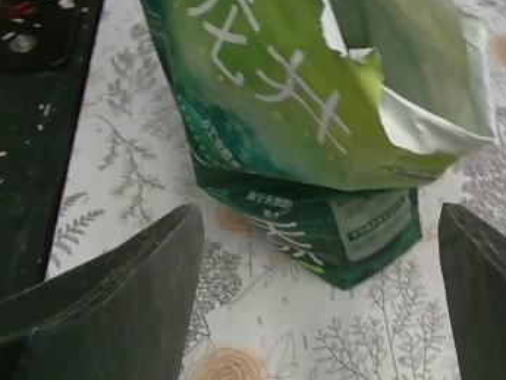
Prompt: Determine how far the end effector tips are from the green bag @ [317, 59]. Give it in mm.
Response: 52 mm.

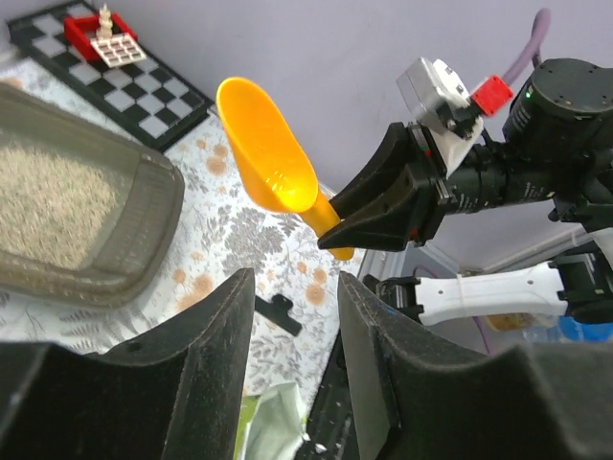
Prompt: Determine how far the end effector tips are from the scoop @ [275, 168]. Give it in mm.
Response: 145 mm.

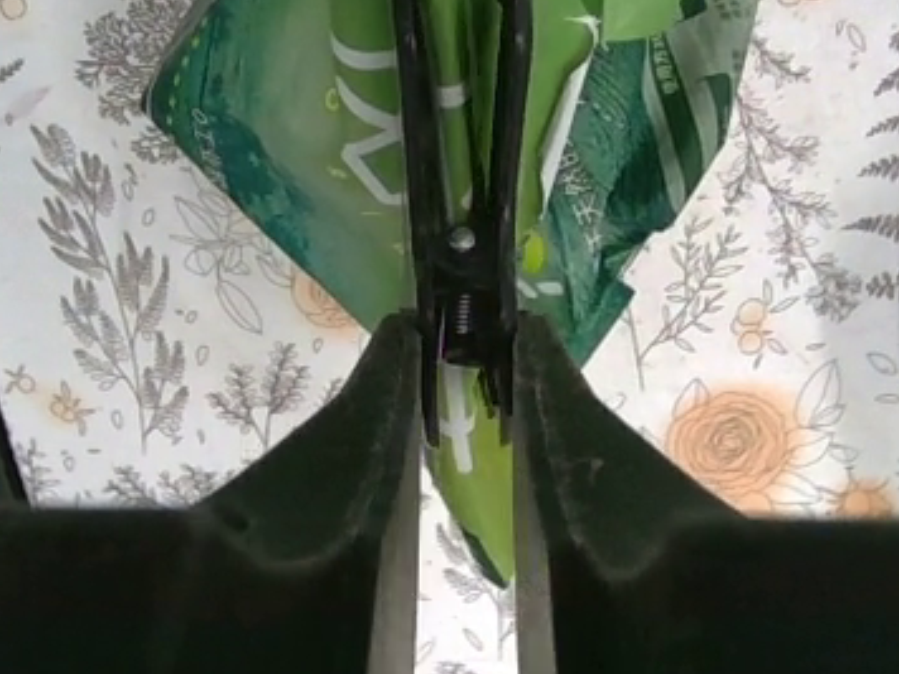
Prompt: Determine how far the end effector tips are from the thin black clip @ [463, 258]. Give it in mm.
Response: 13 mm.

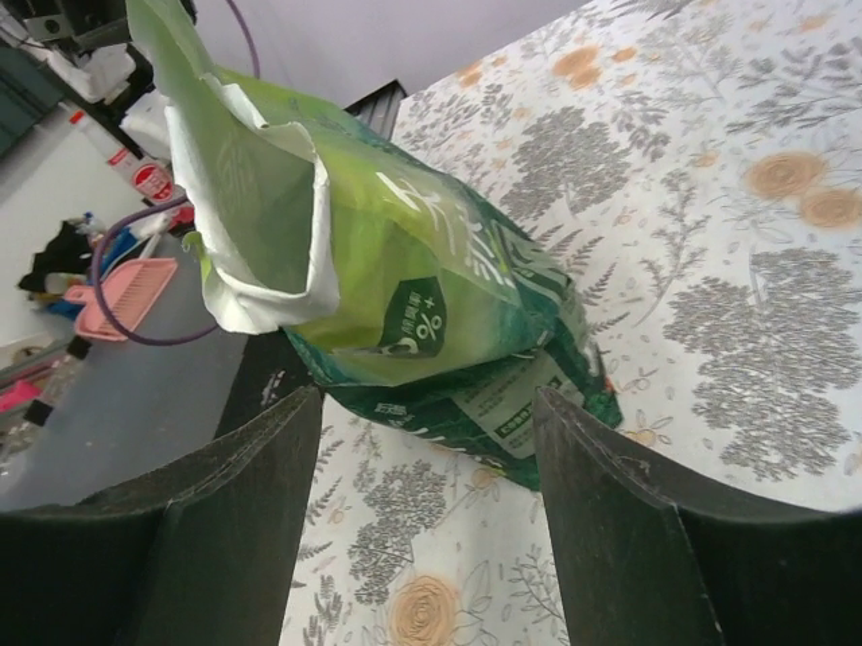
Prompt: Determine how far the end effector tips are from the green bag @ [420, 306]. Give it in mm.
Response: 26 mm.

